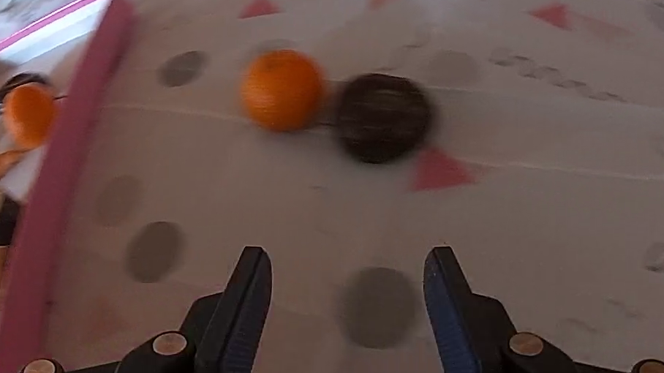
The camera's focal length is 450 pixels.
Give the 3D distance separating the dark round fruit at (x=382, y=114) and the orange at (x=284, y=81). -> It's about 4.5 cm.
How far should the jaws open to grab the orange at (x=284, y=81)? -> It measures about 3.8 cm.
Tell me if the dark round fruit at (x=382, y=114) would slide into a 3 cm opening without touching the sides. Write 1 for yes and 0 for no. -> 0
